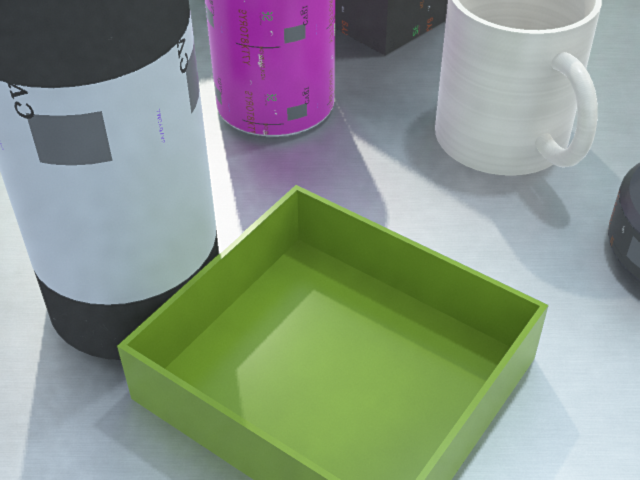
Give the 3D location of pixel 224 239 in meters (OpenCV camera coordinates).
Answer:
(-0.051, 0.000, 0.484)

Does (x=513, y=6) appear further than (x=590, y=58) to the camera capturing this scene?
No

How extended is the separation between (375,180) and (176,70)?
0.197m

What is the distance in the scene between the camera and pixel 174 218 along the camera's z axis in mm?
381

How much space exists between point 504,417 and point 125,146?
0.202 meters

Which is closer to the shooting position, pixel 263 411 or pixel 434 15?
pixel 263 411

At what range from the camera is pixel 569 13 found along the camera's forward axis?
51.1cm

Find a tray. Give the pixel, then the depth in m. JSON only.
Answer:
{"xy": [333, 350], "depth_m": 0.426}

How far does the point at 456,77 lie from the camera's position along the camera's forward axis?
0.495 m

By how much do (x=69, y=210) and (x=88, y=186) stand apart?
0.016 meters

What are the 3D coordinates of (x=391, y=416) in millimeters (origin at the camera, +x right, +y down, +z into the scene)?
(32, 78, 399)

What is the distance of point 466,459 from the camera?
1.271 ft

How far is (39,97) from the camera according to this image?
320 mm

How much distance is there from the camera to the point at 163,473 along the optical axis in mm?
384

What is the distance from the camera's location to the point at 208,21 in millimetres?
513

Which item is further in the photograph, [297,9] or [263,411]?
[297,9]

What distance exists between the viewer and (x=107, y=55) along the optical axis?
1.030 ft

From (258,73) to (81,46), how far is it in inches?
8.20
